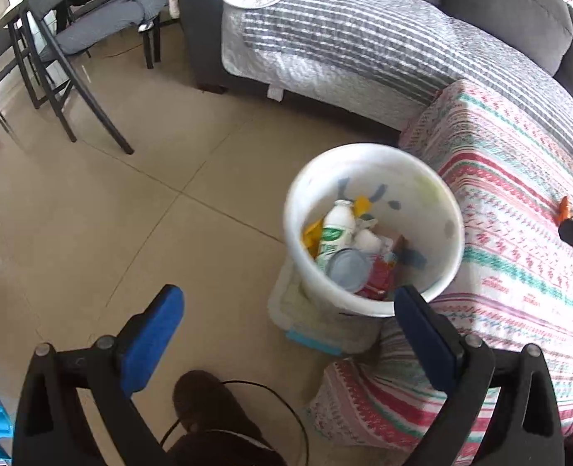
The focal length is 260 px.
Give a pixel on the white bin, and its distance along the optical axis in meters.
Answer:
(376, 188), 0.319 meters

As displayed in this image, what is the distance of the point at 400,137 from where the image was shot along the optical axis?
0.545 m

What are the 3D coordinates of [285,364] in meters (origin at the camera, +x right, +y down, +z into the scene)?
(-0.002, 0.255, 0.449)

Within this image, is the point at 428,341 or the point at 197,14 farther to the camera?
the point at 197,14

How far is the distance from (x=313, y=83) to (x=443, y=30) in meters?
0.364

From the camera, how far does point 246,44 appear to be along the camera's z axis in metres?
0.508

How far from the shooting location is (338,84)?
52.5cm

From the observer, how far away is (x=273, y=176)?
0.620m

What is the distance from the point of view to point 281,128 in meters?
0.692

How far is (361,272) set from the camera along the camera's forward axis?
246 mm

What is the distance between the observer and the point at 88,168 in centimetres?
63.8

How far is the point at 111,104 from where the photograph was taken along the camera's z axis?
785mm

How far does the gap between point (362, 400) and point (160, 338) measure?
25.9 centimetres

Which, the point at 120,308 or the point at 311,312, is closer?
the point at 311,312

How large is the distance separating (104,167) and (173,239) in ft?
1.294

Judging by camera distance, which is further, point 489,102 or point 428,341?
point 489,102

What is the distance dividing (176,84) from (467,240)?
103.7cm

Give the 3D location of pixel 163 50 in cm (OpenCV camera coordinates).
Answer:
(-65.9, -95.0, 97.5)
